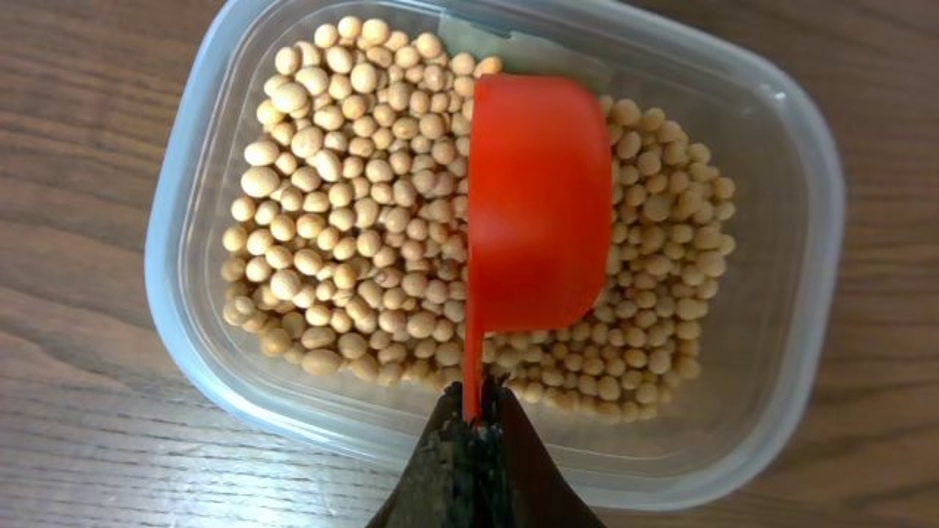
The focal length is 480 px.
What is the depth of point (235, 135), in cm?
11.4
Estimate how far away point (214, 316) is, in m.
0.111
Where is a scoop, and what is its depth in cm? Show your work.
Location: (539, 140)
Edges: (468, 247), (606, 250)
Apparent span = √((606 − 468)² + (250 − 247)²) = 138 px
Actual span ≈ 2.8 cm
Distance = focal length × actual span ÷ apparent span = 480 × 2.8 ÷ 138 = 9.7 cm
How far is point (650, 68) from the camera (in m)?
0.127
